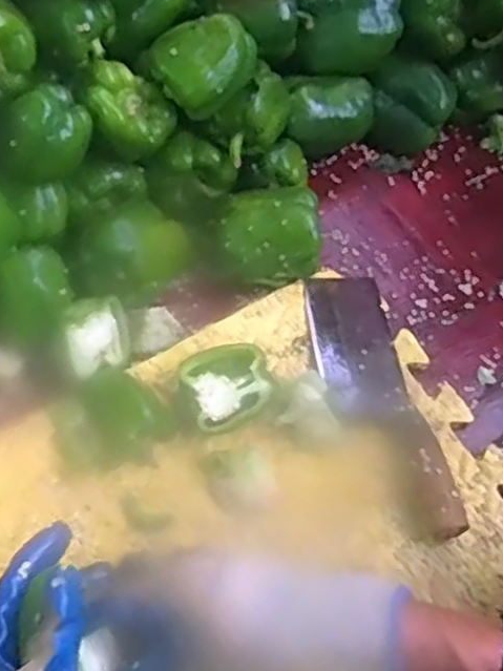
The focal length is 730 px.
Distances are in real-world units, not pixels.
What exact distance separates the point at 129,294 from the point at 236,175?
136mm

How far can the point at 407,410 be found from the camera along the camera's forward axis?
1.742ft

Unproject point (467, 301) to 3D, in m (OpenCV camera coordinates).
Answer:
(0.181, -0.028, 0.621)

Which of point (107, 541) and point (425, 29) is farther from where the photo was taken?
point (425, 29)

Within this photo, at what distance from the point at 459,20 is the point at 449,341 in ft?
0.941

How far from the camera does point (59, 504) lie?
50.0 centimetres

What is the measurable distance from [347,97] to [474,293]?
0.656ft

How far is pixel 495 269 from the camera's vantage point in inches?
25.12

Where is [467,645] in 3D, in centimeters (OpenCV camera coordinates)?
(10.1, 14.5, 33.7)

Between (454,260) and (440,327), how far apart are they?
0.071m

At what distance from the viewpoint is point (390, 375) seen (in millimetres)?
557

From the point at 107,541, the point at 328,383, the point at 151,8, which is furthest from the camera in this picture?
the point at 151,8

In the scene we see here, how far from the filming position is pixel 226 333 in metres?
0.564

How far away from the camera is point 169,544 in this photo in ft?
1.594

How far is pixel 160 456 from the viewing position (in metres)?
0.525

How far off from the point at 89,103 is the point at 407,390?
1.039 ft

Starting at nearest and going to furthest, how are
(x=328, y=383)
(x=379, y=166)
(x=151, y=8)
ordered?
(x=328, y=383), (x=151, y=8), (x=379, y=166)

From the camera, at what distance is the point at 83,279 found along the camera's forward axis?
56.4 centimetres

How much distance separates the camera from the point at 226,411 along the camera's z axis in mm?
513

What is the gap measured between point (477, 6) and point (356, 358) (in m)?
0.327

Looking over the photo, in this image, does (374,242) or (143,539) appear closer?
(143,539)

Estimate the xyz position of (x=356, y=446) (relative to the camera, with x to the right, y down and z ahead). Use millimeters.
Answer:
(74, 79, 515)

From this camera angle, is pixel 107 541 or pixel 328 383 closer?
pixel 107 541
